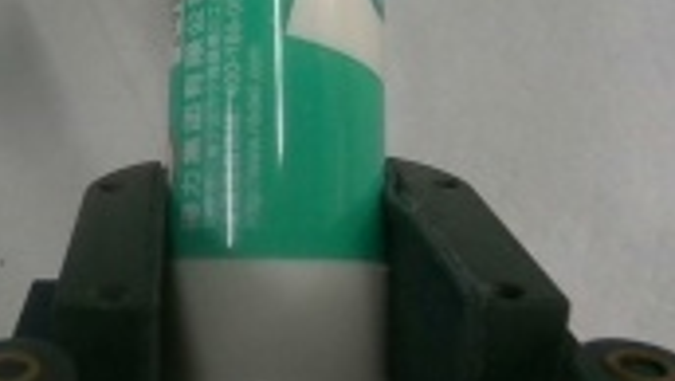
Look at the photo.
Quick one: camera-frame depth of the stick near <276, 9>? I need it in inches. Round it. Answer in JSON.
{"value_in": 3}
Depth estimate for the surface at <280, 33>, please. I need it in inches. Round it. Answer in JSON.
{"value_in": 3}
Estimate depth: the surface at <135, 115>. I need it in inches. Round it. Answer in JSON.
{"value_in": 6}
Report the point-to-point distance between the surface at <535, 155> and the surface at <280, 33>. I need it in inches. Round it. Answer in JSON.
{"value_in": 3}
